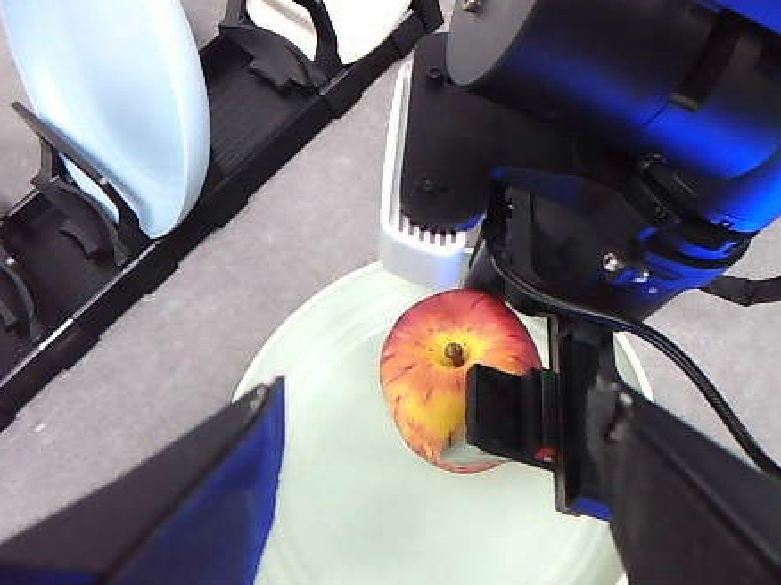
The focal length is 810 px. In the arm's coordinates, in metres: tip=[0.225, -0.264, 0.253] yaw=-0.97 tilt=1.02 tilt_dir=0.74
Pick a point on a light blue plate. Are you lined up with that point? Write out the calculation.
Light blue plate: pixel (107, 43)
Spot straight below the gripper: below the image
Error right in the image ≈ -0.221 m
Error up in the image ≈ 0.303 m
Image right, in the arm's axes = (cos(yaw), sin(yaw)) = (cos(-0.97), sin(-0.97)) = (0.565, -0.825)
Image up, in the arm's axes = (-sin(yaw), cos(yaw)) = (0.825, 0.565)
Move = error right × image right + error up × image up = -0.221 × (0.565, -0.825) + 0.303 × (0.825, 0.565) = (0.125, 0.354) m
Goal = tip + move = (0.225, -0.264) + (0.125, 0.354) = (0.350, 0.090) m
Distance to move = √(0.125² + 0.354²) = 0.375 m
Lined up (within 0.02 m)? 0.375 ≥ 0.02, so no
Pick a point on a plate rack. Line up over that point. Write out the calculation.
Plate rack: pixel (72, 293)
Spot straight below the gripper: below the image
Error right in the image ≈ -0.267 m
Error up in the image ≈ 0.198 m
Image right, in the arm's axes = (cos(yaw), sin(yaw)) = (cos(-0.97), sin(-0.97)) = (0.565, -0.825)
Image up, in the arm's axes = (-sin(yaw), cos(yaw)) = (0.825, 0.565)
Move = error right × image right + error up × image up = -0.267 × (0.565, -0.825) + 0.198 × (0.825, 0.565) = (0.012, 0.332) m
Goal = tip + move = (0.225, -0.264) + (0.012, 0.332) = (0.237, 0.068) m
Distance to move = √(0.012² + 0.332²) = 0.332 m
Lined up to begin with (within 0.02 m)? 0.332 ≥ 0.02, so no
